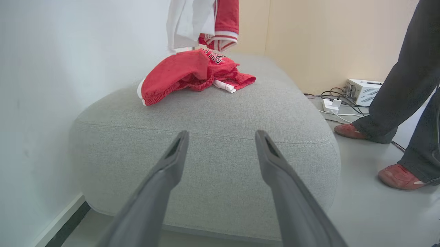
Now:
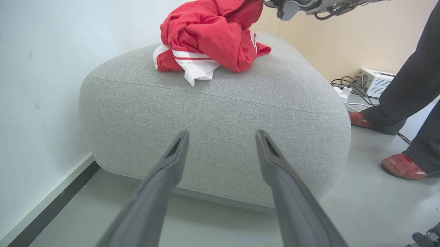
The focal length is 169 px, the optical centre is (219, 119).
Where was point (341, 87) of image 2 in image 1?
[331, 99]
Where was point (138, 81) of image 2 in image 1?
[125, 124]
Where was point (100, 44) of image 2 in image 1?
[89, 83]
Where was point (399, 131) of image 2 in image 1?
[392, 140]
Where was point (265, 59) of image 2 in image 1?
[250, 89]
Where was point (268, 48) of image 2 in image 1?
[253, 78]
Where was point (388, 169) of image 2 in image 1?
[386, 181]
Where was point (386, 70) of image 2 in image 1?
[373, 78]
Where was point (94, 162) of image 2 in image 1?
[84, 202]
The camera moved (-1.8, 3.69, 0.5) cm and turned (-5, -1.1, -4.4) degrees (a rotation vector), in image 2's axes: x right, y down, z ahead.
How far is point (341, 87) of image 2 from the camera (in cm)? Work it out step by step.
In image 1: (331, 99)
Lens distortion: small
Corrected for the turn = (331, 99) rotated by (5, 1.1, 4.4) degrees = (339, 93)
Shift in y = 93 − 87 = 6 px, too small to triangulate
Estimated depth ≈ 117.1 cm
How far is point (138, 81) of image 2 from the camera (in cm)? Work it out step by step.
In image 1: (125, 124)
Lens distortion: small
Corrected for the turn = (125, 124) rotated by (5, 1.1, 4.4) degrees = (129, 102)
Shift in y = 102 − 81 = 21 px
Pixels from centre = 102 − 119 = -17 px
Depth = (focal length × move down − pixels from centre × move ahead) / shift = (169 × 3.69 − (-17) × 0.5) / 21 = (623.61 − (-8.5)) / 21 = 632.11 / 21 = 30.1 cm
